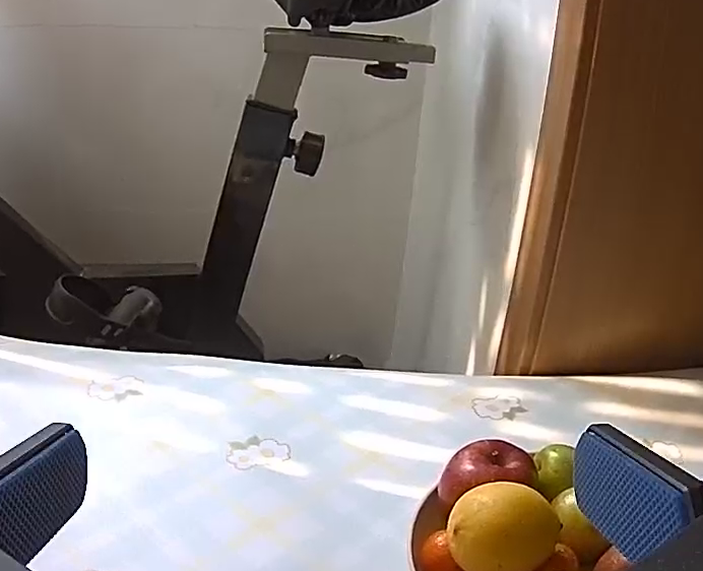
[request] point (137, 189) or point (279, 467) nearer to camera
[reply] Point (279, 467)
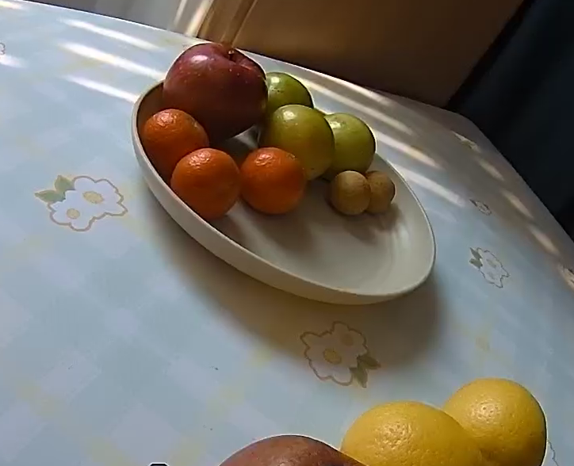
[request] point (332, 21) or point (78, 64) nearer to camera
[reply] Point (78, 64)
